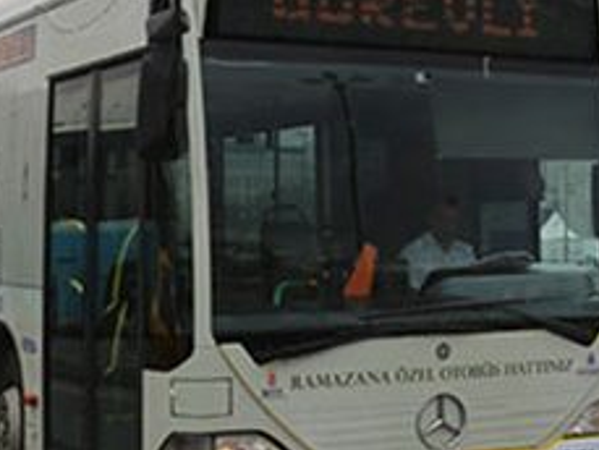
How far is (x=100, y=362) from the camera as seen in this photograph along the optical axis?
6573 millimetres

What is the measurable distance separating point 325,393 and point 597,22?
2.30 metres

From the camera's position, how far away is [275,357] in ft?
19.3

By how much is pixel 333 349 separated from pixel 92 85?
1.90m

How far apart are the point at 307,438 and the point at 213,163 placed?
3.88 feet

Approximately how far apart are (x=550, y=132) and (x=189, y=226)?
5.86ft

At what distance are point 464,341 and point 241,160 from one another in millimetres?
1253

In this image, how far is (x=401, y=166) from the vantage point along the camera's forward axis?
6.17 metres

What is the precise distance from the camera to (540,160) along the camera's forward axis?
6484mm

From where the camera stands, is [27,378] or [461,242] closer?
[461,242]

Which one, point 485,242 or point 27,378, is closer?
point 485,242

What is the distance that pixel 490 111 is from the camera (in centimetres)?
642

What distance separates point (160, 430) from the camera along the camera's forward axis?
5.89m

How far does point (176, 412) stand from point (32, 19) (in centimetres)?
290

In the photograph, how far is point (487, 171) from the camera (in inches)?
249

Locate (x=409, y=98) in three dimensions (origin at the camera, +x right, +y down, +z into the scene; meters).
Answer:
(0.48, -0.55, 6.26)

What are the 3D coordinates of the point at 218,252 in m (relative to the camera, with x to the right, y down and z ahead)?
(-0.32, 0.11, 5.83)

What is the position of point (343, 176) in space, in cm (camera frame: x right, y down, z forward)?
(19, -20, 606)

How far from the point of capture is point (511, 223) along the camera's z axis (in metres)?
6.33

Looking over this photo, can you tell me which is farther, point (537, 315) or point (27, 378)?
point (27, 378)

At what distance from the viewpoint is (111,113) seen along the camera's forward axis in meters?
6.71
